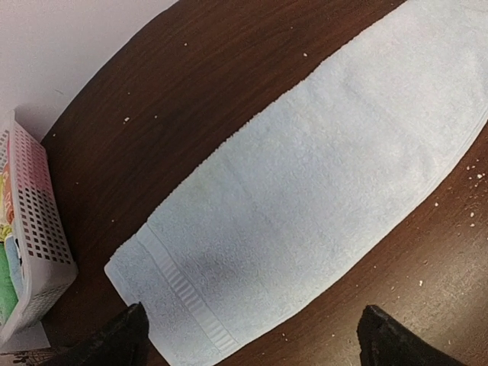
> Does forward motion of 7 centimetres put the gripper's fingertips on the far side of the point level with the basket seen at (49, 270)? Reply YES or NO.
NO.
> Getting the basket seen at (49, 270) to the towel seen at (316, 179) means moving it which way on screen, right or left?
right
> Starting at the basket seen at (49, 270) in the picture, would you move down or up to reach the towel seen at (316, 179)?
up
